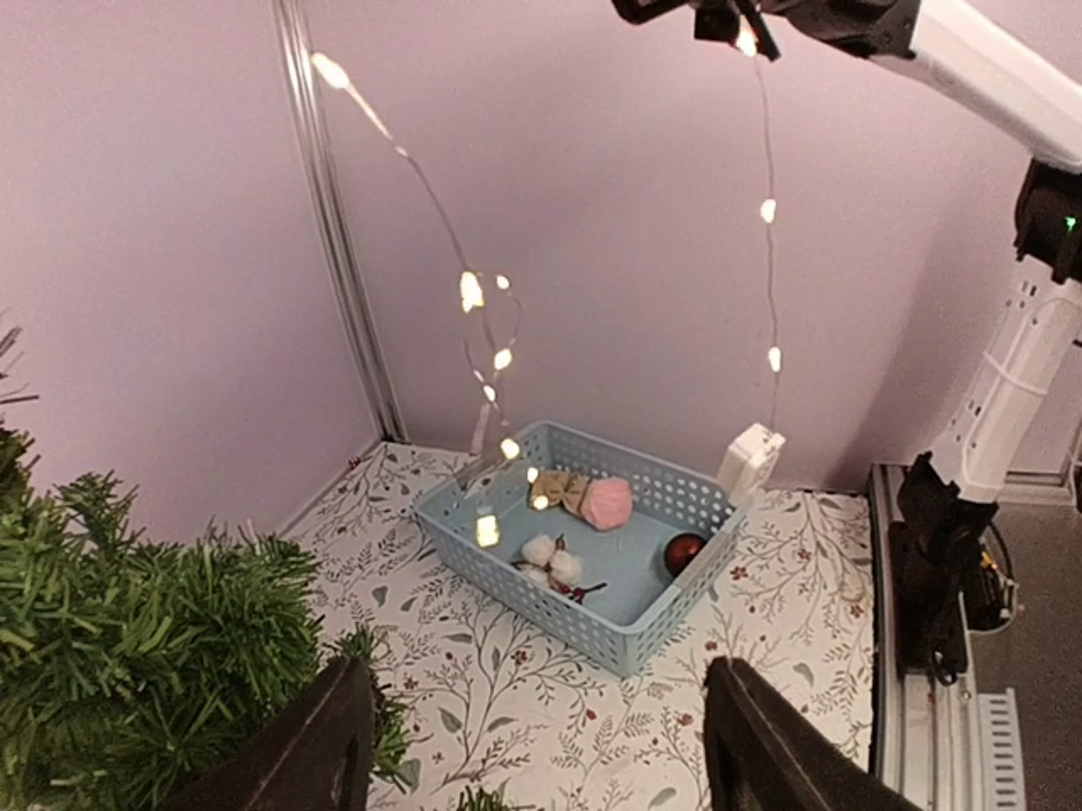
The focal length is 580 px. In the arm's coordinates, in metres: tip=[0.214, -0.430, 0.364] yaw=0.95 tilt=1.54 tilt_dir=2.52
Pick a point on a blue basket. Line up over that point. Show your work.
Blue basket: at (617, 632)
Where the gripper would land: below the image
Gap right in the image ≈ 0.030 m
Gap up in the image ≈ 0.231 m
Image right, in the arm's axes = (cos(yaw), sin(yaw)) = (cos(0.95), sin(0.95)) = (0.582, 0.813)
Image up, in the arm's axes = (-sin(yaw), cos(yaw)) = (-0.813, 0.582)
Move = gap right × image right + gap up × image up = 0.030 × (0.582, 0.813) + 0.231 × (-0.813, 0.582) = (-0.170, 0.159) m
New position = tip + move = (0.214, -0.430) + (-0.170, 0.159) = (0.044, -0.271) m
Distance to move = √((-0.170)² + 0.159²) = 0.233 m
Lined up to begin with (within 0.02 m)? 0.233 ≥ 0.02, so no
